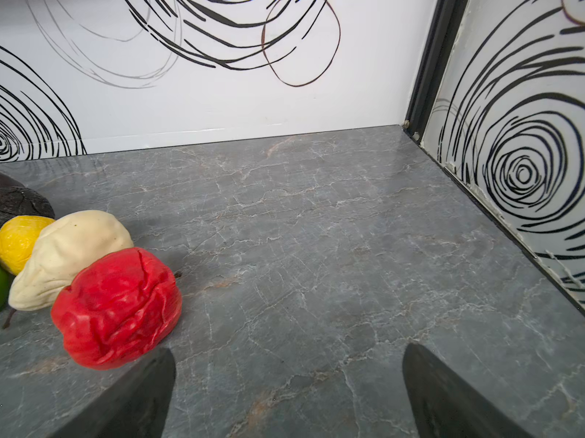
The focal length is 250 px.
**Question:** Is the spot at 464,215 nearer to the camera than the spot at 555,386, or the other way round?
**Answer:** spot at 555,386

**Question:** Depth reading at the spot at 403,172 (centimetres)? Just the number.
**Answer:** 34

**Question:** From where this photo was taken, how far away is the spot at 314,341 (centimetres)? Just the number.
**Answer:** 19

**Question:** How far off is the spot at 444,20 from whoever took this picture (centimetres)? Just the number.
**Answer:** 37

